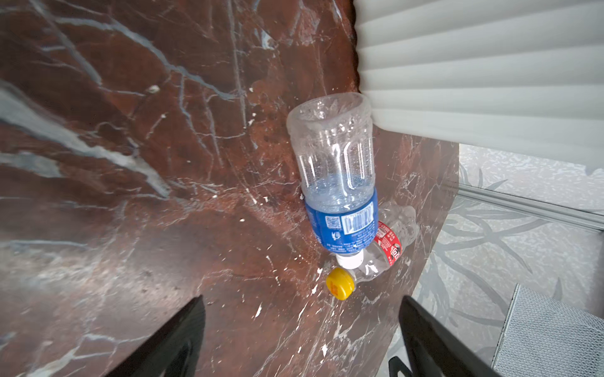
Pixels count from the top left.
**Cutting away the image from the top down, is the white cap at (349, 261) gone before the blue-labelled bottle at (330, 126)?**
no

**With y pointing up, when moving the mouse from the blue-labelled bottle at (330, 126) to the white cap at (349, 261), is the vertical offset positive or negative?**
negative

